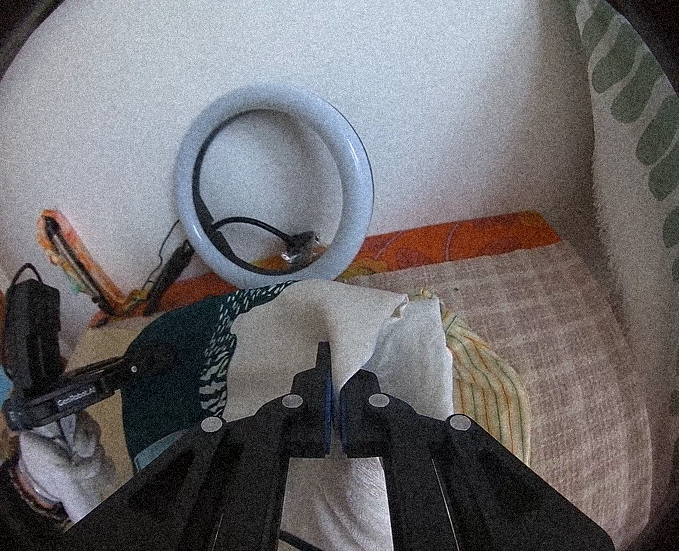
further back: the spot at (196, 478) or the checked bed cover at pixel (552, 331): the checked bed cover at pixel (552, 331)
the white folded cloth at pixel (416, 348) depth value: 15.7cm
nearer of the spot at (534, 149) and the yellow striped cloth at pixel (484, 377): the yellow striped cloth at pixel (484, 377)
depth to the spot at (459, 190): 29.1cm
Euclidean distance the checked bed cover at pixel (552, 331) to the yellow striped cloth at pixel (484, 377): 9.1cm
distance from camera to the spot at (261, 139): 26.1cm
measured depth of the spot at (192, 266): 41.2cm
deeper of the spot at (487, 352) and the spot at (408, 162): the spot at (408, 162)
